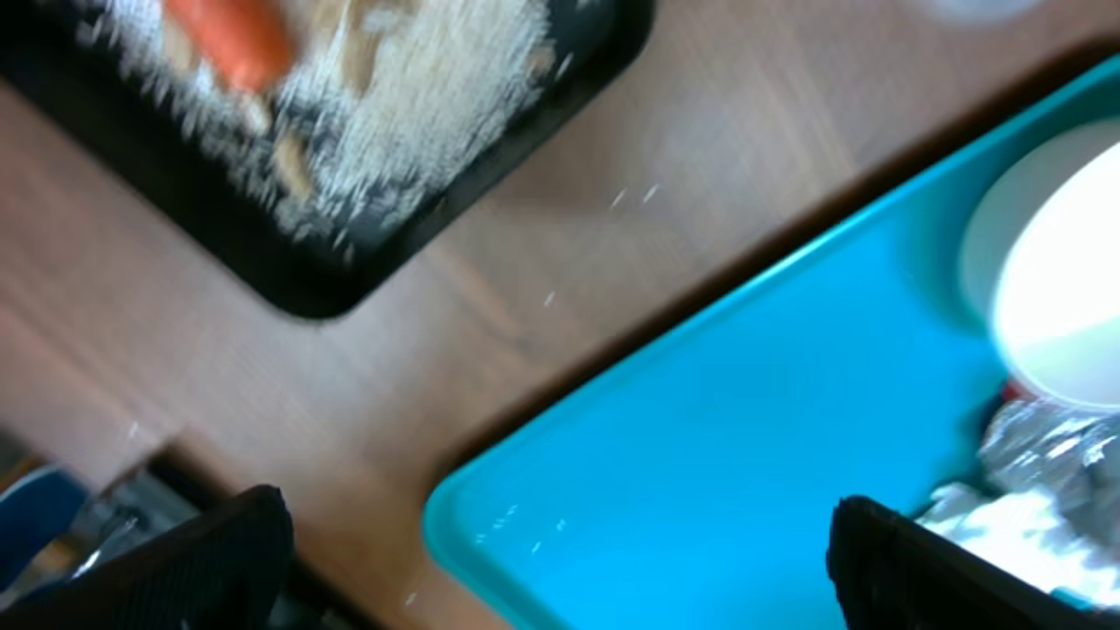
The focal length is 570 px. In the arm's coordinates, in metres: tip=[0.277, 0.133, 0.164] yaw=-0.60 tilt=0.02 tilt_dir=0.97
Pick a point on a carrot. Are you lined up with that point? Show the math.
Carrot: pixel (235, 27)
Going straight down, the gripper lands at: (561, 225)
Gap right in the image: about -0.109 m
Gap up in the image: about 0.077 m
Image right, in the arm's axes = (cos(yaw), sin(yaw)) = (cos(-0.60), sin(-0.60)) = (0.825, -0.565)
Image up, in the arm's axes = (-sin(yaw), cos(yaw)) = (0.565, 0.825)
Move = gap right * image right + gap up * image up = -0.109 * (0.825, -0.565) + 0.077 * (0.565, 0.825) = (-0.046, 0.125) m
Target = tip + move = (0.277, 0.133) + (-0.046, 0.125) = (0.231, 0.258) m
Distance to move = sqrt((-0.046)^2 + 0.125^2) = 0.133 m
Lined up (within 0.02 m)? 0.133 >= 0.02, so no
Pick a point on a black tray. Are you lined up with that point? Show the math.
Black tray: pixel (312, 280)
Going straight down, the gripper lands at: (561, 225)
Gap right in the image: about -0.108 m
Gap up in the image: about -0.022 m
Image right, in the arm's axes = (cos(yaw), sin(yaw)) = (cos(-0.60), sin(-0.60)) = (0.825, -0.565)
Image up, in the arm's axes = (-sin(yaw), cos(yaw)) = (0.565, 0.825)
Move = gap right * image right + gap up * image up = -0.108 * (0.825, -0.565) + (-0.022) * (0.565, 0.825) = (-0.102, 0.043) m
Target = tip + move = (0.277, 0.133) + (-0.102, 0.043) = (0.175, 0.176) m
Distance to move = sqrt((-0.102)^2 + 0.043^2) = 0.111 m
Lined up (within 0.02 m)? 0.111 >= 0.02, so no
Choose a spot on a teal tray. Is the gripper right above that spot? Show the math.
Teal tray: pixel (636, 518)
Going straight down, the gripper lands at: (561, 225)
Gap right in the image: about 0.045 m
Gap up in the image: about -0.169 m
Image right, in the arm's axes = (cos(yaw), sin(yaw)) = (cos(-0.60), sin(-0.60)) = (0.825, -0.565)
Image up, in the arm's axes = (-sin(yaw), cos(yaw)) = (0.565, 0.825)
Move = gap right * image right + gap up * image up = 0.045 * (0.825, -0.565) + (-0.169) * (0.565, 0.825) = (-0.058, -0.165) m
Target = tip + move = (0.277, 0.133) + (-0.058, -0.165) = (0.219, -0.032) m
Distance to move = sqrt((-0.058)^2 + (-0.165)^2) = 0.175 m
Lined up (within 0.02 m)? 0.175 >= 0.02, so no
